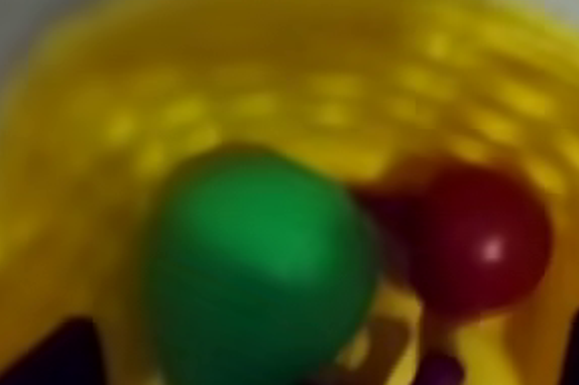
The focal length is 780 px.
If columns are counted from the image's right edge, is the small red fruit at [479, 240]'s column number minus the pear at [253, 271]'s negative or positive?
Negative.
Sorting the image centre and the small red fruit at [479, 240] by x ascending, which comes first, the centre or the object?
The centre.
